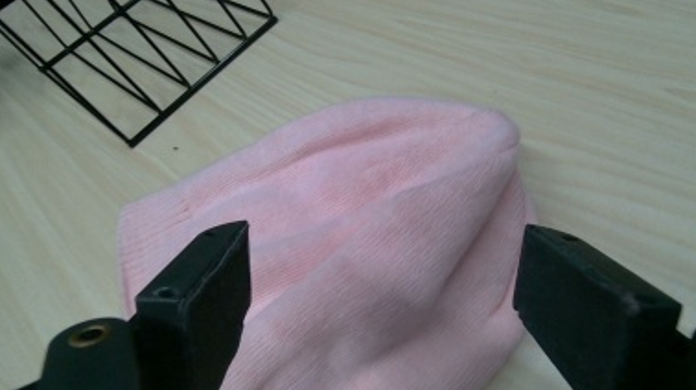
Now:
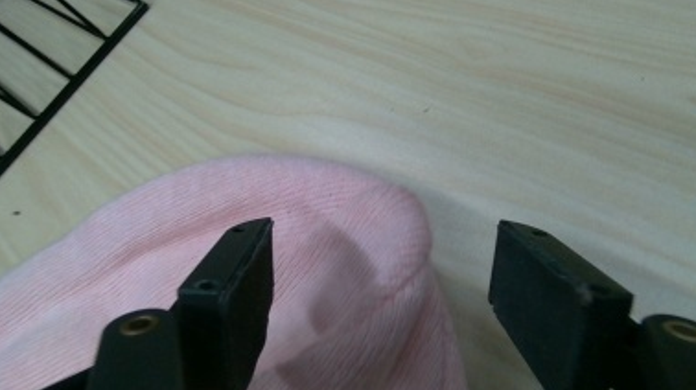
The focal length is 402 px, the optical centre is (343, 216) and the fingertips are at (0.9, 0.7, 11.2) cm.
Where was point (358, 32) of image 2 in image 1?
[443, 44]
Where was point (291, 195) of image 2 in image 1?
[425, 117]
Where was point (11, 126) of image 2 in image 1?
[166, 93]
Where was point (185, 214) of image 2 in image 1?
[352, 125]
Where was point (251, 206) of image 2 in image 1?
[396, 124]
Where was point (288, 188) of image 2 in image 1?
[423, 112]
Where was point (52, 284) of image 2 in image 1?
[244, 171]
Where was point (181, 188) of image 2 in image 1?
[348, 111]
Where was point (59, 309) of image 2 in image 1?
[248, 188]
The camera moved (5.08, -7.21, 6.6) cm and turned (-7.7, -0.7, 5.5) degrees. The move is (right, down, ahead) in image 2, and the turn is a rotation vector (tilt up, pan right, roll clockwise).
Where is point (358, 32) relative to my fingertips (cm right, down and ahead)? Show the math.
Same point in image 1: (443, 44)
Lens distortion: small
With the camera's turn undone = (443, 44) rotated by (7.7, 0.7, -5.5) degrees = (435, -35)
Shift in x = 435 − 358 = 77 px
Pixels from centre = 435 − 343 = 92 px
Depth = (focal length × move right − pixels from centre × move ahead) ÷ shift = (402 × 5.08 − 92 × 6.6) ÷ 77 = (2042.16 − 607.2) ÷ 77 = 1434.96 ÷ 77 = 18.6 cm
Right of the camera = (x − centre x) × depth ÷ focal length = (358 − 343) × 18.6 ÷ 402 = 0.7 cm
Down from the camera = (y − centre y) × depth ÷ focal length = (32 − 216) × 18.6 ÷ 402 = -8.5 cm
From the fingertips = (right, down, depth) − fingertips = (0.7, -8.5, 18.6) − (0.9, 0.7, 11.2) = (-0.2, -9.2, 7.4) cm
Is that point where the fingertips would close? no
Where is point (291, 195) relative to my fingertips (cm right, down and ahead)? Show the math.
Same point in image 1: (425, 117)
Lens distortion: small
With the camera's turn undone = (425, 117) rotated by (7.7, 0.7, -5.5) degrees = (421, 49)
Shift in y = 49 − 195 = -146 px
Pixels from centre = 49 − 216 = -167 px
Depth = (focal length × move down − pixels from centre × move ahead) ÷ shift = (402 × (-7.21) − (-167) × 6.6) ÷ (-146) = (-2898.42 − (-1102.2)) ÷ (-146) = -1796.22 ÷ (-146) = 12.3 cm
Right of the camera = (x − centre x) × depth ÷ focal length = (291 − 343) × 12.3 ÷ 402 = -1.6 cm
Down from the camera = (y − centre y) × depth ÷ focal length = (195 − 216) × 12.3 ÷ 402 = -0.6 cm
From the fingertips = (right, down, depth) − fingertips = (-1.6, -0.6, 12.3) − (0.9, 0.7, 11.2) = (-2.5, -1.3, 1.1) cm
Is that point where the fingertips would close? maybe
